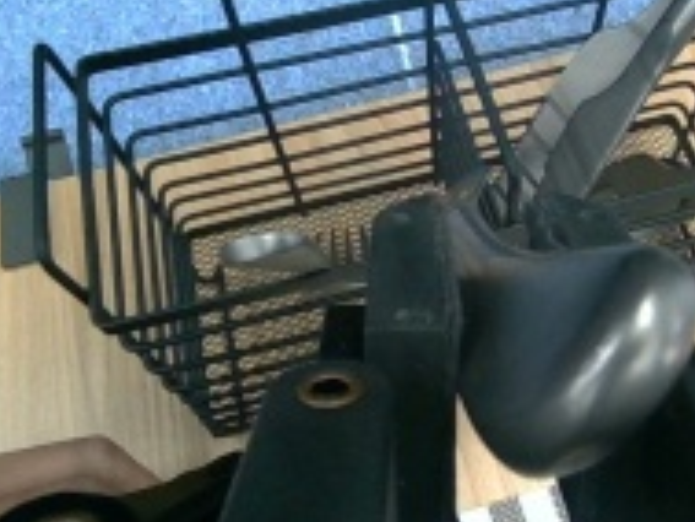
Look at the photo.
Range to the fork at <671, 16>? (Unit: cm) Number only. 21.9
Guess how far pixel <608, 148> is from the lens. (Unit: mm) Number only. 237
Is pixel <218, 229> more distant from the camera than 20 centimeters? Yes
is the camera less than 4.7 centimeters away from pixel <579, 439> No
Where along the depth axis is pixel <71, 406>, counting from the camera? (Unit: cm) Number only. 32.0
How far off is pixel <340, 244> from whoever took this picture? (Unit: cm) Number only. 33.0
